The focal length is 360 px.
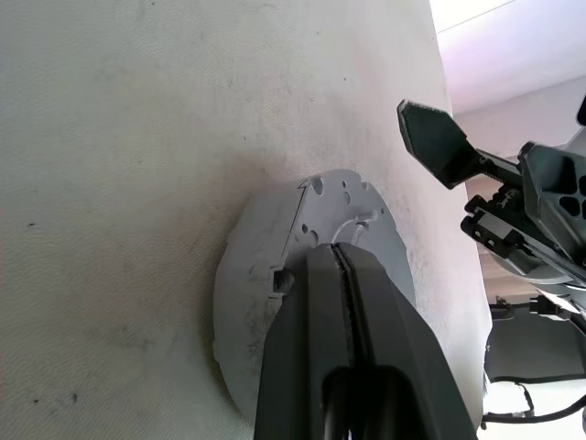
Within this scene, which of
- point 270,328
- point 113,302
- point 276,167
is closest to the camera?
point 270,328

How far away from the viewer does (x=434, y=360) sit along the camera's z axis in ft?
0.206

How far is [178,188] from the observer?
0.362 feet

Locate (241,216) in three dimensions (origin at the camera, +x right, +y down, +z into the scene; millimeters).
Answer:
(-18, -3, 127)

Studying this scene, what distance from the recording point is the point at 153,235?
3.97 inches

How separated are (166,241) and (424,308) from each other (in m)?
0.221

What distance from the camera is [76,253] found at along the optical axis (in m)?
0.084

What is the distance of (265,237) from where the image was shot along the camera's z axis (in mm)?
103

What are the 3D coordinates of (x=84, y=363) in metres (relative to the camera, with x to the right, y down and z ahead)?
(-0.047, 0.031, 0.082)

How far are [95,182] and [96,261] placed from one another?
0.065ft

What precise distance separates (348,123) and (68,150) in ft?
0.552

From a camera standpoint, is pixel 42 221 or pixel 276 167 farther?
pixel 276 167

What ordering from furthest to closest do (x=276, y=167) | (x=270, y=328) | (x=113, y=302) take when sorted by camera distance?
(x=276, y=167) → (x=113, y=302) → (x=270, y=328)

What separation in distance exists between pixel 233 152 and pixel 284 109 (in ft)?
0.151

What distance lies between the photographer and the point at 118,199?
0.094 metres

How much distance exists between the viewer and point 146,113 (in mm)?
106

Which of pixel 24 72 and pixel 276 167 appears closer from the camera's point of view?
pixel 24 72

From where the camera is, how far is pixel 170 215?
0.106 meters

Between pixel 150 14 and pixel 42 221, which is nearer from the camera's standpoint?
pixel 42 221

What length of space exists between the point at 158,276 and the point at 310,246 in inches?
1.70

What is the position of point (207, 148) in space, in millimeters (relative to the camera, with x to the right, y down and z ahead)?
(-28, -26, 123)

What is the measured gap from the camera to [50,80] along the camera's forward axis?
8.5 cm

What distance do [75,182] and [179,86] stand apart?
0.049m
